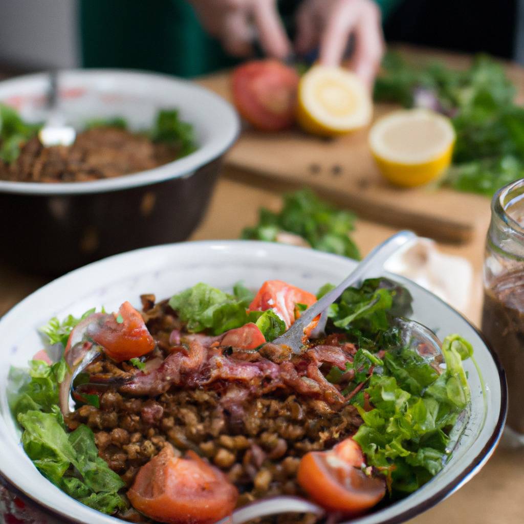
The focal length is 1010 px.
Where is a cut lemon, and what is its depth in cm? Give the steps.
Pixel: (412, 146)
Opposite edges: (372, 153), (454, 138)
Size in the image = sqrt((454 - 372)^2 + (153 - 138)^2) = 83 px
Actual size: about 6.3 cm
Depth = focal length * actual size / size in the image = 1010 * 6.3 / 83 = 76.7 cm
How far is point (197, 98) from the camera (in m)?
0.708
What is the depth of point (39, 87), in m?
0.720
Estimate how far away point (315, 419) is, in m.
0.410
